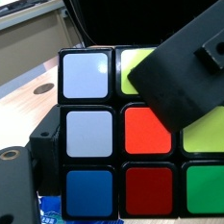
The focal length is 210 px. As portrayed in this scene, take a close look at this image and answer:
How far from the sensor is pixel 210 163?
0.069 meters

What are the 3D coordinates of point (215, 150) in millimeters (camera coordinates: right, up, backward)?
(35, -13, -70)

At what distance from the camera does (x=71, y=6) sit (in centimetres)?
143.6

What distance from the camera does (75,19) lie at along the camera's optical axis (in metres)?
1.472

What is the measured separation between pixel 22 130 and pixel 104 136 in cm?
32.1

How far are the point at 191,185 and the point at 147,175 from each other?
0.015m

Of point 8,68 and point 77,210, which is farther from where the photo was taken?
point 8,68

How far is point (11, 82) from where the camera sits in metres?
1.582

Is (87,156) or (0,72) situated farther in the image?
(0,72)

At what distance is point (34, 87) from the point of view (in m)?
0.499

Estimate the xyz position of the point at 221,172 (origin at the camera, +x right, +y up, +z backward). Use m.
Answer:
(0.037, -0.020, -0.069)

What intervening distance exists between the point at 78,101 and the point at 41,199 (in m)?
0.153

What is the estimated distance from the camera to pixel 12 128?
0.369 metres

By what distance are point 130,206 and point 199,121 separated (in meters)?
0.038

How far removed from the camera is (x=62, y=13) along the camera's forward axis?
69.94 inches

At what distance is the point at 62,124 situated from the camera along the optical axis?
75 mm

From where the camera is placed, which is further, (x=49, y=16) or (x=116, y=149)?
(x=49, y=16)

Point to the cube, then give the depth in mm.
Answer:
(142, 136), 71 mm
